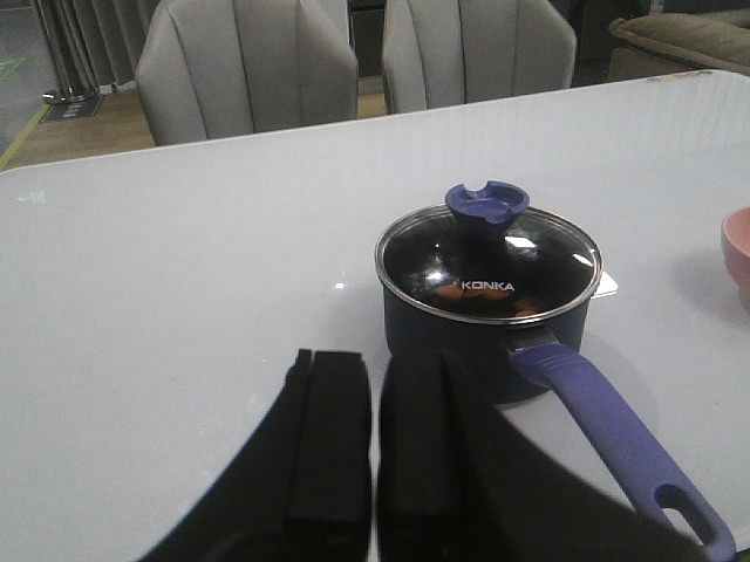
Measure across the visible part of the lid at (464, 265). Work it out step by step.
True size ≈ 16.4 cm
Edge pixels: (378, 271), (599, 256)
Size in pixels = √((599 − 378)² + (271 − 256)²) = 222 px
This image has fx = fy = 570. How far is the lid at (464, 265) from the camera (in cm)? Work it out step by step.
Distance from the camera = focal length × true size ÷ size in pixels = 570 × 16.4 ÷ 222 = 42.1 cm
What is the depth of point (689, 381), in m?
0.443
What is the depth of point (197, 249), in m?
0.641
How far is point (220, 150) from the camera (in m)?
0.881
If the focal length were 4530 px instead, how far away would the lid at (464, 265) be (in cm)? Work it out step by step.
Distance from the camera = focal length × true size ÷ size in pixels = 4530 × 16.4 ÷ 222 = 334.6 cm
